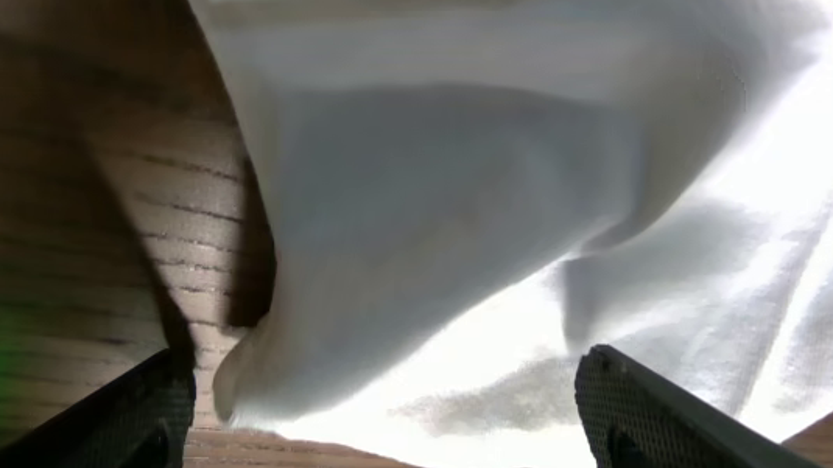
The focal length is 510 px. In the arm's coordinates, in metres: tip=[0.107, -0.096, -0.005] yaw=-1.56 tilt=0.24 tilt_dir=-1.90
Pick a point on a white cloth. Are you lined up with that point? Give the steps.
White cloth: at (558, 98)
Spot straight below the gripper: (382, 373)
Gap right in the picture ~ 0.029 m
Gap up in the picture ~ 0.051 m
Picture right, in the arm's axes = (cos(yaw), sin(yaw)) = (cos(-1.56), sin(-1.56)) = (0.011, -1.000)
Picture up, in the arm's axes = (-sin(yaw), cos(yaw)) = (1.000, 0.011)
Move = gap right * picture right + gap up * picture up = 0.029 * (0.011, -1.000) + 0.051 * (1.000, 0.011) = (0.051, -0.028) m
New position = tip + move = (0.107, -0.096) + (0.051, -0.028) = (0.158, -0.124) m
Length of the move = sqrt(0.051**2 + (-0.028)**2) = 0.058 m
Lined up (within 0.02 m)? 0.058 >= 0.02, so no
